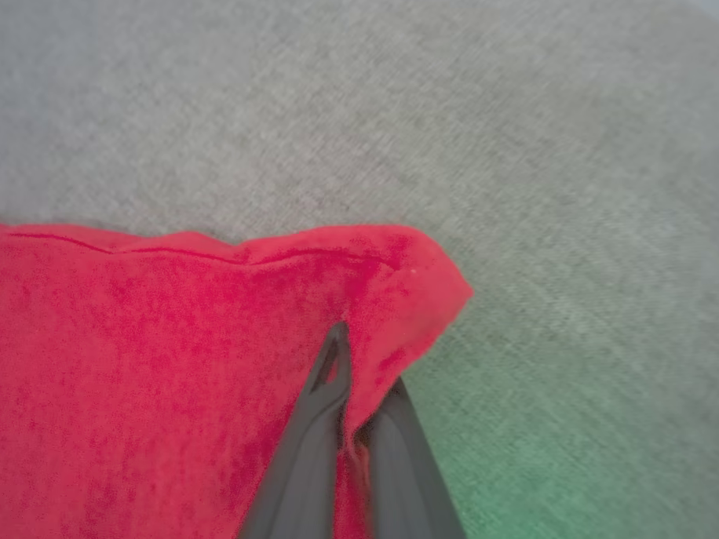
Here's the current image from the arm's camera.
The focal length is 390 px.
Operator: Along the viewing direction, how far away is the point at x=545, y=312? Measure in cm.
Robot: I'd estimate 9.1 centimeters.
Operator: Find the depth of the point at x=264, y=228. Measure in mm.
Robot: 105 millimeters, roughly.
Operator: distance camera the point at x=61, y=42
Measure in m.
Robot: The depth is 0.135 meters.
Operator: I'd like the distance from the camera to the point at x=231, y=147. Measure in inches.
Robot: The point at x=231, y=147 sits about 4.5 inches away.
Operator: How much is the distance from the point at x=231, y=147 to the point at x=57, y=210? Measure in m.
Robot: Roughly 0.058 meters in a straight line.
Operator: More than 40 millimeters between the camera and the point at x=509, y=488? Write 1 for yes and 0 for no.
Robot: 1
